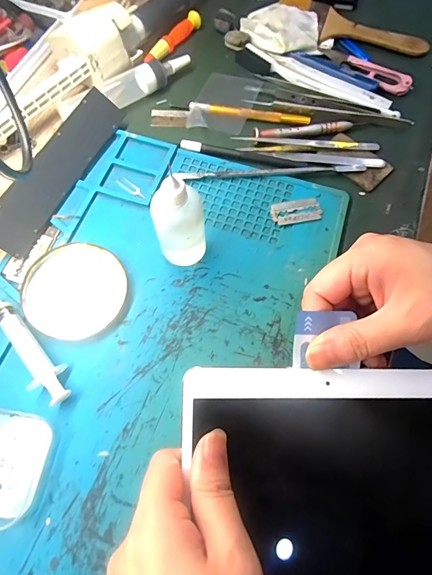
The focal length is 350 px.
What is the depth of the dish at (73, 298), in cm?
26.7
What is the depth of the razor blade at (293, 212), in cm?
29.7
